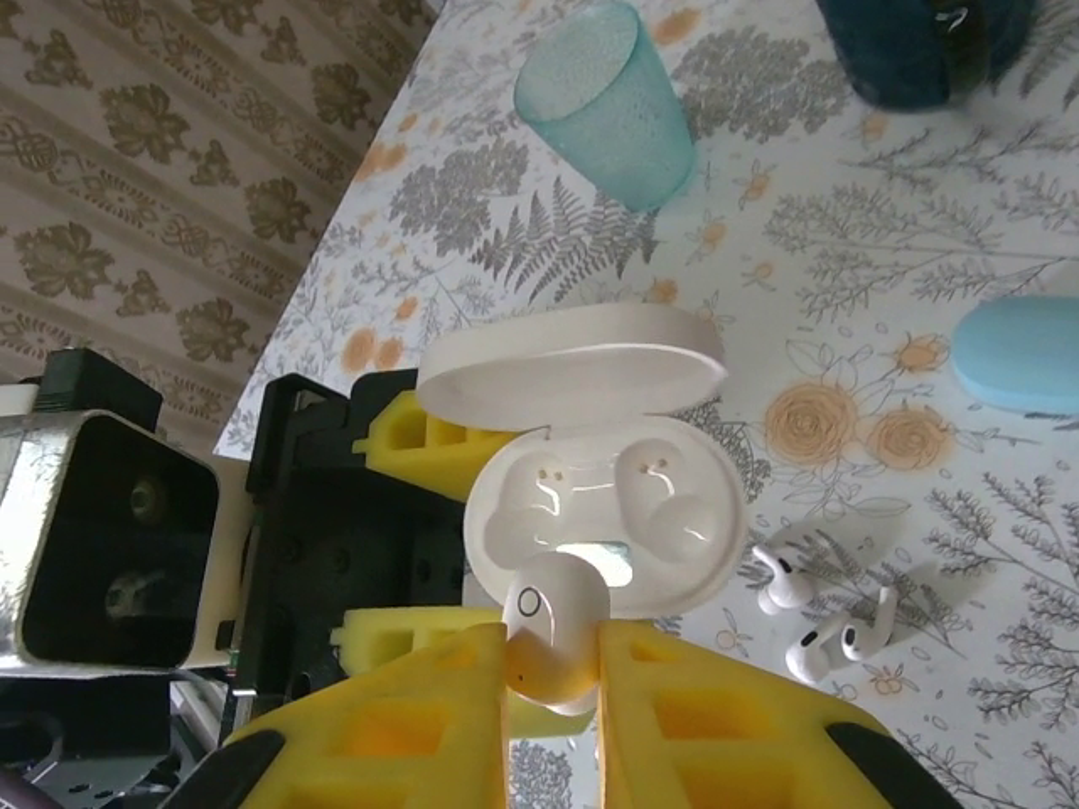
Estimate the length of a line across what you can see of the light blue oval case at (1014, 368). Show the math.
Actual size: about 4.3 cm
Edges: (1014, 297), (1014, 410)
Apparent size = 410 - 297 = 113 px
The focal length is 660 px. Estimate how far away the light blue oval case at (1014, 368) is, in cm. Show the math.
Depth = focal length * actual size / apparent size = 660 * 4.3 / 113 = 25.1 cm
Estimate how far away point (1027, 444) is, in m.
0.250
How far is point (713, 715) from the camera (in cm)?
7.2
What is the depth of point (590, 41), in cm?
34.9
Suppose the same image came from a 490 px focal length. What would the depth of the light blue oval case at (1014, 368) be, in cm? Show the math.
Depth = focal length * actual size / apparent size = 490 * 4.3 / 113 = 18.6 cm
